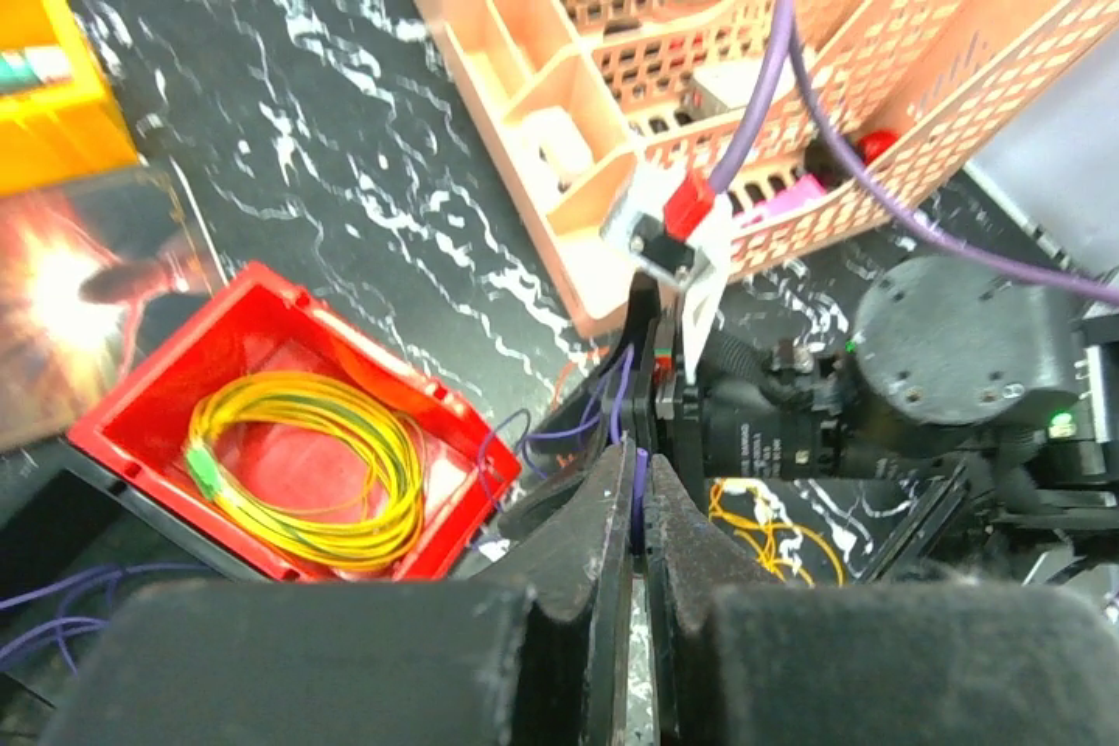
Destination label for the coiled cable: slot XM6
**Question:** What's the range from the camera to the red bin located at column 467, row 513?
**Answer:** 0.381m

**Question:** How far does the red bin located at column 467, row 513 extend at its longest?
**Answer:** 0.186m

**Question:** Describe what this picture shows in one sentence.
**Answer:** Dark gripper jaws hold a thin purple wire near another robotic device on a black marble-patterned surface, with coiled yellow cable in an open container and a peach plastic basket nearby.

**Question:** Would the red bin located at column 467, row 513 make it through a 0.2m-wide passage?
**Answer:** yes

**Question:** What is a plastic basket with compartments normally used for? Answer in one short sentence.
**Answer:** It is used for storing and organizing small items.

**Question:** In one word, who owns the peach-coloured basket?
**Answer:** Unknown

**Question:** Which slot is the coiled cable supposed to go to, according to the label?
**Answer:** Slot XM6

